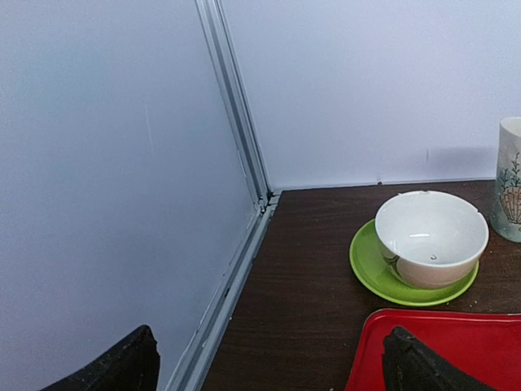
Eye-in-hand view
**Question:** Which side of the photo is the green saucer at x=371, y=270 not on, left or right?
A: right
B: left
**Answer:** B

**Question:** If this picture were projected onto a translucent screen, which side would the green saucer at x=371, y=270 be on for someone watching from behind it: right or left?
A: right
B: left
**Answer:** B

